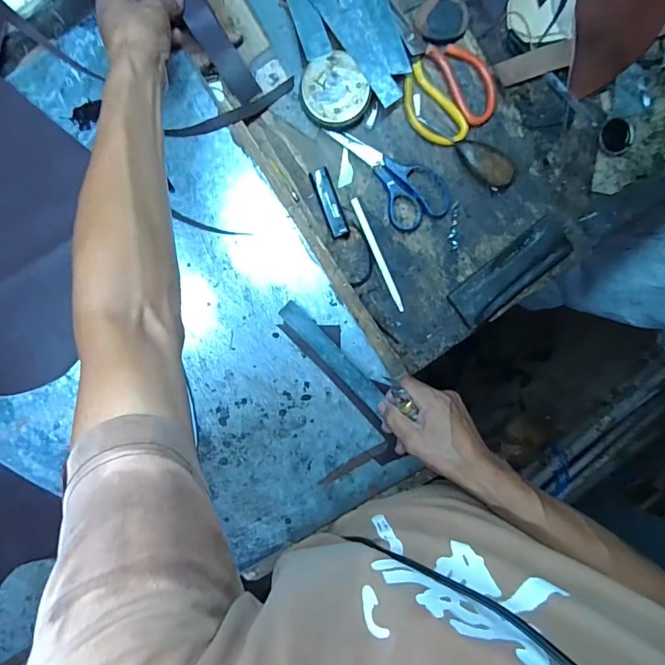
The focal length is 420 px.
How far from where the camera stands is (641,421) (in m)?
1.444

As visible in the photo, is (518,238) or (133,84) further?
(518,238)

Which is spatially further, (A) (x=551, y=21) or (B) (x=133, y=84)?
(A) (x=551, y=21)

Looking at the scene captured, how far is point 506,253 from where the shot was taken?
0.518 meters

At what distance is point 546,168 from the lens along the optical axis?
0.518 metres

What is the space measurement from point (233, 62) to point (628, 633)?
1.923 feet

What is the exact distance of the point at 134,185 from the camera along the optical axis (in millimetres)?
306

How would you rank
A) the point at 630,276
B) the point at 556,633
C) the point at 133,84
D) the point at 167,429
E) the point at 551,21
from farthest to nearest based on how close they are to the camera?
the point at 630,276 > the point at 551,21 > the point at 133,84 > the point at 556,633 > the point at 167,429

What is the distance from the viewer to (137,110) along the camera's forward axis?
0.333 meters

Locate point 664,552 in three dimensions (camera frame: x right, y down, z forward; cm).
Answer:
(102.5, 68.6, 140.3)

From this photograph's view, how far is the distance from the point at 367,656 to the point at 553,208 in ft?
1.626

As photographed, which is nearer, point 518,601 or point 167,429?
point 167,429

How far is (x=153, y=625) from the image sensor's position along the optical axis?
16.1cm

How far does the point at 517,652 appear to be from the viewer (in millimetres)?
214

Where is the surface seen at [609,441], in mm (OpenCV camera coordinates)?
(902, 357, 1464)

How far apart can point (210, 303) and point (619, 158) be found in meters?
0.519

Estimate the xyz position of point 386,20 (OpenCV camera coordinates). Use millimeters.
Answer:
(57, -340, 466)

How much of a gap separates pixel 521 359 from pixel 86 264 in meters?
1.441

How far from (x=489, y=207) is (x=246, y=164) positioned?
0.949 feet

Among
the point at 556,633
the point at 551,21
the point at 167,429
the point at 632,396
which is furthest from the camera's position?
the point at 632,396

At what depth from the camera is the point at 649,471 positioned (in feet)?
4.511

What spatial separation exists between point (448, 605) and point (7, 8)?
2.161 ft

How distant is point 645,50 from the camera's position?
1.703 feet
